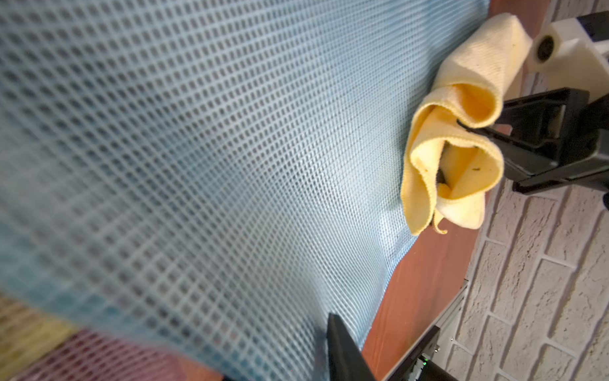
Can you tell how far the surface at column 384, row 376 is from the camera?
[A] 43.8 centimeters
[B] 28.8 centimeters
[C] 18.9 centimeters
=> [B]
Say the depth of the surface at column 208, row 128.
[A] 6.5 centimeters
[B] 9.8 centimeters
[C] 4.4 centimeters
[D] 2.9 centimeters
=> [A]
So how far away from us is the surface at column 351, row 179 in this picture?
[A] 20.8 centimeters
[B] 12.1 centimeters
=> [B]
Say the depth of the surface at column 335, row 50.
[A] 19.2 centimeters
[B] 9.2 centimeters
=> [B]
